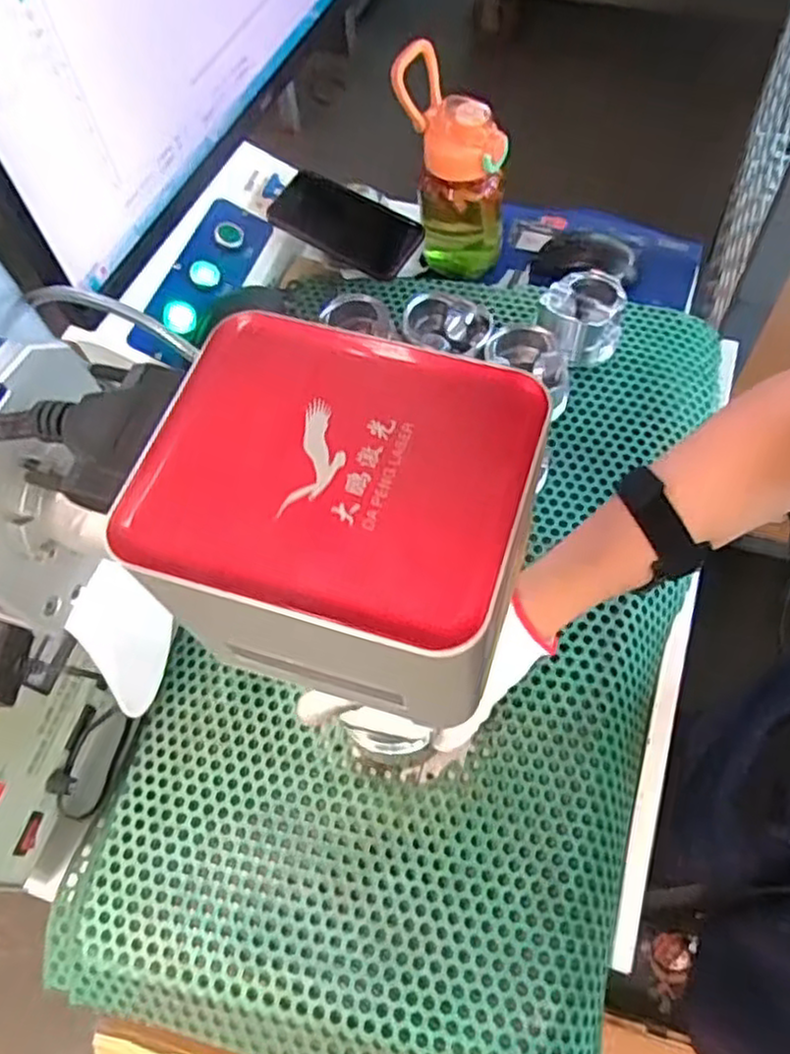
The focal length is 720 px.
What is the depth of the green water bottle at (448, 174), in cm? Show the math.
Edge pixels: (430, 41), (471, 281)
True size ≈ 24.8 cm
Apparent size = sqrt((471 - 430)^2 + (281 - 41)^2) = 243 px
Depth = focal length * true size / apparent size = 720 * 24.8 / 243 = 73.5 cm
